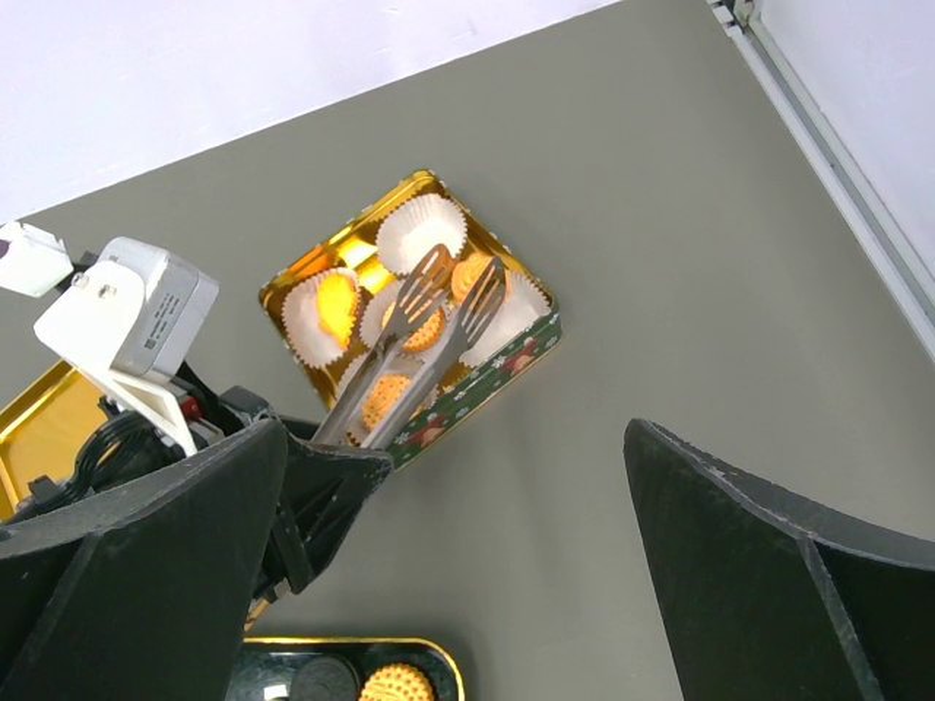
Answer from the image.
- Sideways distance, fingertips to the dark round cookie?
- 0.085 meters to the left
